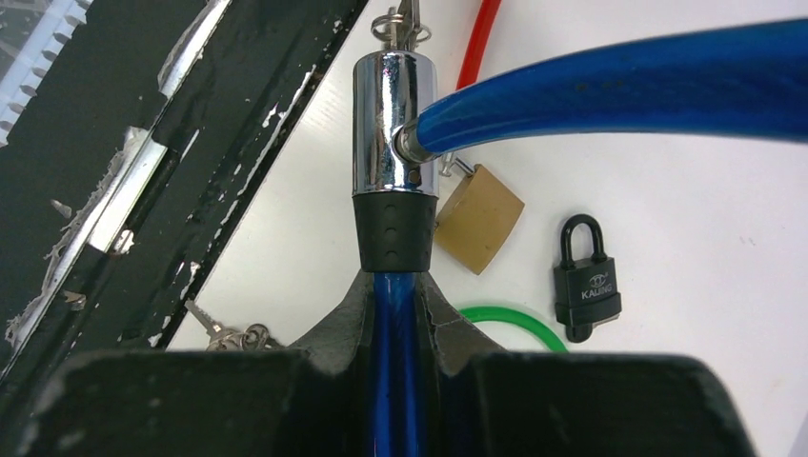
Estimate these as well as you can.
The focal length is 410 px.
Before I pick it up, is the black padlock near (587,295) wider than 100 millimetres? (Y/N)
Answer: N
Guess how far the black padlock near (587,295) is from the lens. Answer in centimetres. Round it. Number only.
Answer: 33
